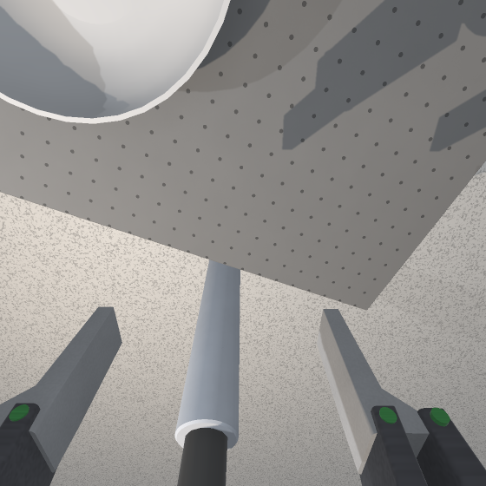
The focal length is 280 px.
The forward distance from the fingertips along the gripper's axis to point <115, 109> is 9.1 centimeters.
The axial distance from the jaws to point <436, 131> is 13.0 centimeters.
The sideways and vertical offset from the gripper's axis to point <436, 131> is 16.1 centimeters right and 7.6 centimeters up.
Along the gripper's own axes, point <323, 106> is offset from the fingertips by 7.1 centimeters right, 9.3 centimeters up and 12.9 centimeters forward.
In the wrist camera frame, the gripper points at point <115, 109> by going up.
